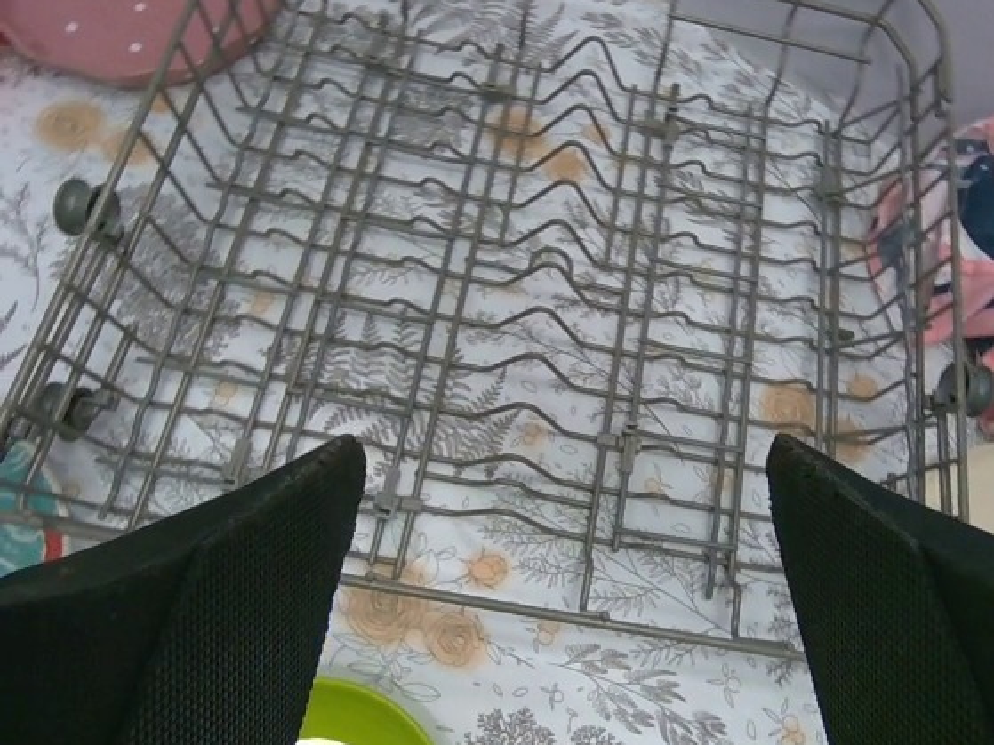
1. Say left or right: where is the dish rack at pixel (310, 182) relative to the gripper in the picture?
Left
2. Which way along the left-right axis of the frame is the hand from the lime plate at pixel (358, 735)?
Right
3. Picture-wise, does getting the lime plate at pixel (358, 735) to the dish rack at pixel (310, 182) require moving it down or up?
Up
